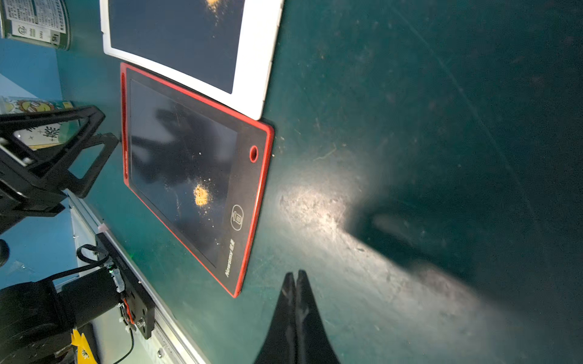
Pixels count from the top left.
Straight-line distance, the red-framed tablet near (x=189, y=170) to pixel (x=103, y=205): 0.286 m.
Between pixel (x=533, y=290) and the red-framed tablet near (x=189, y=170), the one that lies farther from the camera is the red-framed tablet near (x=189, y=170).
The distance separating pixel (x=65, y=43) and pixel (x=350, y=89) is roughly 0.473 m.
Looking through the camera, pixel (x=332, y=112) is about 0.112 m away.
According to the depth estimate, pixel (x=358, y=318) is 0.122 m from the camera.
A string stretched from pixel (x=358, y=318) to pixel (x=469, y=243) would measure 0.073 m.
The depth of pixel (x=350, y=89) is 0.106 m.
